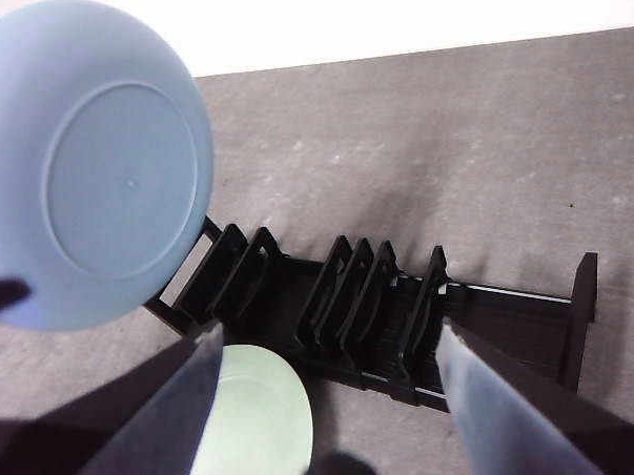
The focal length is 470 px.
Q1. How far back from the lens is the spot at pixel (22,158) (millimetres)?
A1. Around 249 millimetres.

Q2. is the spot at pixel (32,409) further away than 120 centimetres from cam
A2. No.

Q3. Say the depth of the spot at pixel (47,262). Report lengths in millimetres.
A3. Around 270 millimetres.

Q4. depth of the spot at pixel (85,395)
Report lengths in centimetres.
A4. Around 8.9 centimetres.

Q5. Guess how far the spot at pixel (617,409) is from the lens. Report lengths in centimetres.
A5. Around 33.2 centimetres.

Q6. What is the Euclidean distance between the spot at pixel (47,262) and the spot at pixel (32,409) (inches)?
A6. Around 15.9 inches.

